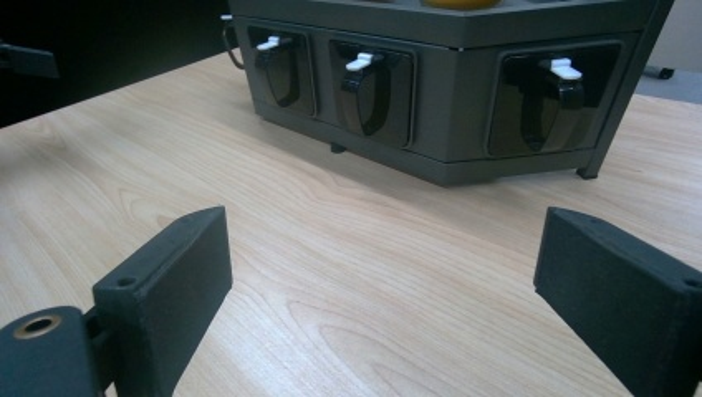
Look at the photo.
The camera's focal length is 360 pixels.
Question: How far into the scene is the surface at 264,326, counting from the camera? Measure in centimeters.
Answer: around 22.8 cm

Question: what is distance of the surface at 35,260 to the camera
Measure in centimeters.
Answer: around 30.0 cm

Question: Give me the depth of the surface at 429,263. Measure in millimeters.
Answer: around 255 mm

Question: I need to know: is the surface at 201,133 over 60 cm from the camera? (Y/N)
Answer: N

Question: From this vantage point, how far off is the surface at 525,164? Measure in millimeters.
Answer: around 316 mm

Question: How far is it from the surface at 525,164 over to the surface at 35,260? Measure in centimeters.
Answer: around 42.7 cm

